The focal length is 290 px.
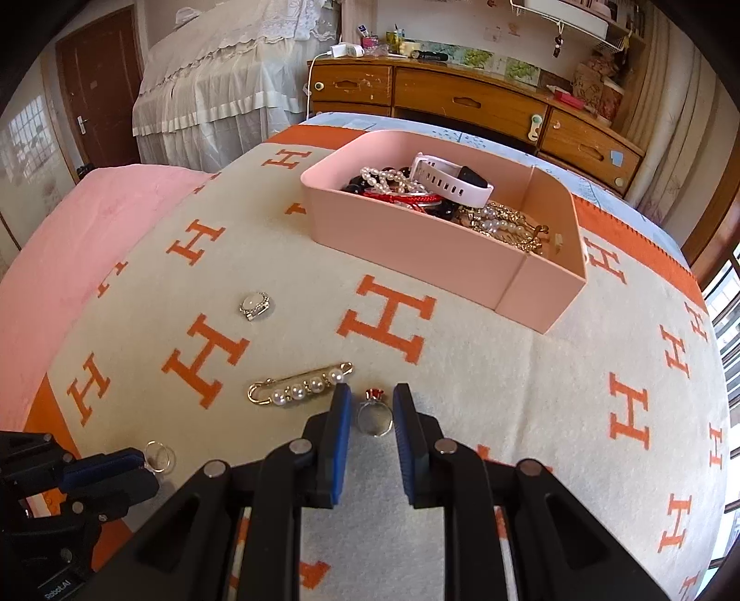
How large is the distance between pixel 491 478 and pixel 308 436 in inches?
2.35

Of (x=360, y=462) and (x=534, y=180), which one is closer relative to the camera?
(x=360, y=462)

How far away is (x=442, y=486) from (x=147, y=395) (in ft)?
0.529

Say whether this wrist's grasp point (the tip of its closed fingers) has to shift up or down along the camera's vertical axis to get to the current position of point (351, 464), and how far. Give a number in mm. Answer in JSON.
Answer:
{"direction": "down", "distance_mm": 27}

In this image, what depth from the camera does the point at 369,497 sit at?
10.4 centimetres

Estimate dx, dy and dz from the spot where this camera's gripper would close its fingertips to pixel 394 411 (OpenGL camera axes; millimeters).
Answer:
(8, -1, 20)

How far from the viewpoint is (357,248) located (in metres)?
0.174

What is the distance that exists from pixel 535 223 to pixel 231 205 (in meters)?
0.270

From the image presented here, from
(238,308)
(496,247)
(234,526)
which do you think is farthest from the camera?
(238,308)

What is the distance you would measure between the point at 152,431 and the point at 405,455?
0.136m

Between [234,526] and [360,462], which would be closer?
[234,526]

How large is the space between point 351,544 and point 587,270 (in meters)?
0.249

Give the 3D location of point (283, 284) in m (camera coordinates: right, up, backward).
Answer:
(-0.054, 0.021, -0.168)

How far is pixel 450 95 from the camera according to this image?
64.5 cm

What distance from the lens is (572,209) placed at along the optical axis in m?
0.148

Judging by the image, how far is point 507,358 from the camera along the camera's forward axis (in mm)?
140

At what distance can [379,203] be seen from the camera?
5.47 inches

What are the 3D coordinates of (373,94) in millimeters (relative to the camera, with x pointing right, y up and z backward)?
(10, 760, -735)

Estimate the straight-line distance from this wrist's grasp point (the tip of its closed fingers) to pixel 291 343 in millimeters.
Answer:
52

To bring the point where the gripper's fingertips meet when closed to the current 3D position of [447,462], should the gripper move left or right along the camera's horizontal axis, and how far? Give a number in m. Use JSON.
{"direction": "right", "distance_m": 0.021}

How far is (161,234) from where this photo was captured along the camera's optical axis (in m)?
0.205

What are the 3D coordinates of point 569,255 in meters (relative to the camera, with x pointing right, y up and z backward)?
(0.120, 0.038, -0.138)

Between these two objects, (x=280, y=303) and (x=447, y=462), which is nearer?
(x=447, y=462)

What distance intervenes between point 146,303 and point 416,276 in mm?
194

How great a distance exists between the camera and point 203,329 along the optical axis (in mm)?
149

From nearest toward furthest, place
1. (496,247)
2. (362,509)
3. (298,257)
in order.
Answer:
(362,509) < (496,247) < (298,257)

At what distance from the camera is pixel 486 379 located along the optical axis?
0.134m
